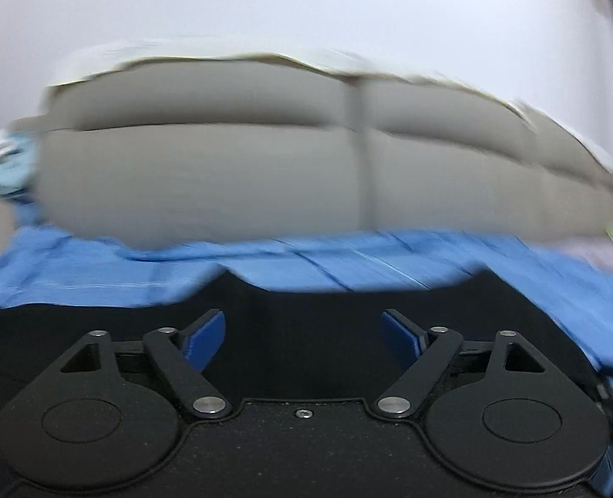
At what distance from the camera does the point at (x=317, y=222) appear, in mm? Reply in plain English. Measured from the camera, the point at (x=317, y=222) is 585 mm away.
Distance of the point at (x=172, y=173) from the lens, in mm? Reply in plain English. From where the picture was taken, the point at (x=172, y=173) is about 496 mm away.
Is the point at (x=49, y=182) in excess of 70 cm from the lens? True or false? False.
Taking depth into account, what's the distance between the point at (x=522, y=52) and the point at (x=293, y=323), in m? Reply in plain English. The distance of the point at (x=522, y=52) from the point at (x=293, y=323) is about 1.282 m.
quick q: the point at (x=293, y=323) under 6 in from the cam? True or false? False.
